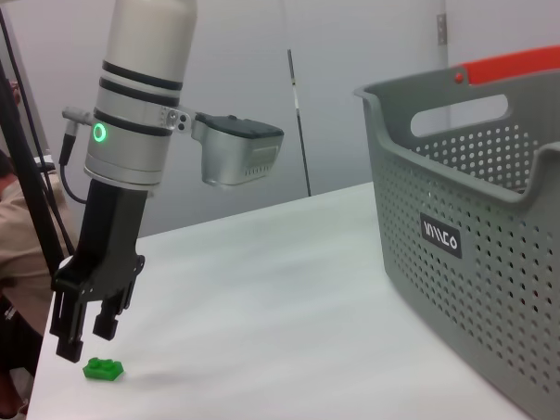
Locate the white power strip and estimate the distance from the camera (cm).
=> I don't see any white power strip in this image.
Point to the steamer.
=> I can't tell, because I don't see any steamer.
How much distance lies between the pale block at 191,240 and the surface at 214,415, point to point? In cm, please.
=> The camera can't see the pale block from here.
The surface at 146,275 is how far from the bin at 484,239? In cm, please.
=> about 44.6 cm
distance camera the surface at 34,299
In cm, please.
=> about 137.6 cm
